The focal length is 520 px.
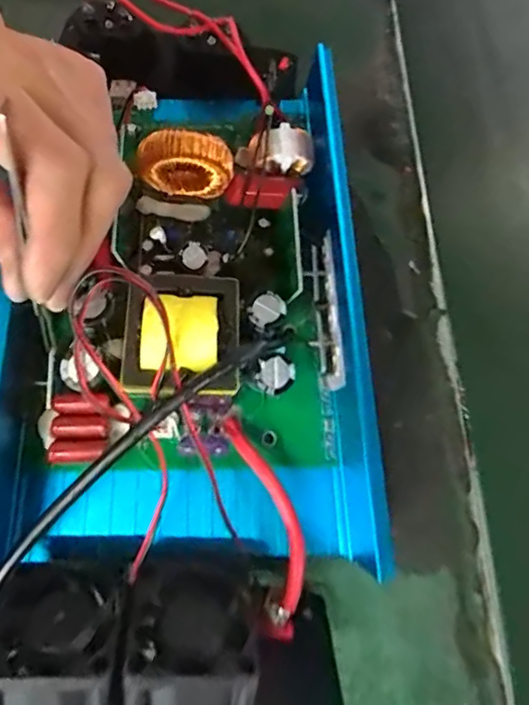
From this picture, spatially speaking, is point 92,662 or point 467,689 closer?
point 92,662

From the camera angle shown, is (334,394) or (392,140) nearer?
(334,394)

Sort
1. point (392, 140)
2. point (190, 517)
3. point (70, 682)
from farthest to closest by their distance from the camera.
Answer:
point (392, 140) > point (190, 517) > point (70, 682)

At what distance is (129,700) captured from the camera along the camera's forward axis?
0.179 m

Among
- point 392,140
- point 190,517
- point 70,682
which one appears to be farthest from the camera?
point 392,140

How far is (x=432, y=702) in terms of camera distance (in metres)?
0.240

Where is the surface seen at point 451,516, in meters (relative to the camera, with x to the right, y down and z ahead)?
(0.076, 0.060, 0.254)

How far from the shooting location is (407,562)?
24.8 cm

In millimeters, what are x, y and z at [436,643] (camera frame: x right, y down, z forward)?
(63, 101, 243)

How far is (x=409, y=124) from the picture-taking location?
28.5 centimetres

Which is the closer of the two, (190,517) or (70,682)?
(70,682)

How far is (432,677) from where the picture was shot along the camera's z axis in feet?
0.791

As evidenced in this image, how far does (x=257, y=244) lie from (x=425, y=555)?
14.5 centimetres

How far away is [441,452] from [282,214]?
12.5 cm

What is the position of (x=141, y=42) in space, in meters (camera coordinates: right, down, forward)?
(-0.074, -0.185, 0.266)

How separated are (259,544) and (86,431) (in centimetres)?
8.0

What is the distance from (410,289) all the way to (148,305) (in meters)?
0.134

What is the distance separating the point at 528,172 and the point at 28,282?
127.4 cm

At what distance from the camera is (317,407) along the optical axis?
23.4cm

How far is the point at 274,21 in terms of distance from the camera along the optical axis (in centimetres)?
29.5

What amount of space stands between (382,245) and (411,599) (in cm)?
14.9

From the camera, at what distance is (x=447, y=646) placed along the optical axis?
24.3 cm

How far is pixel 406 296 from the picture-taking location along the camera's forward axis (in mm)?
263
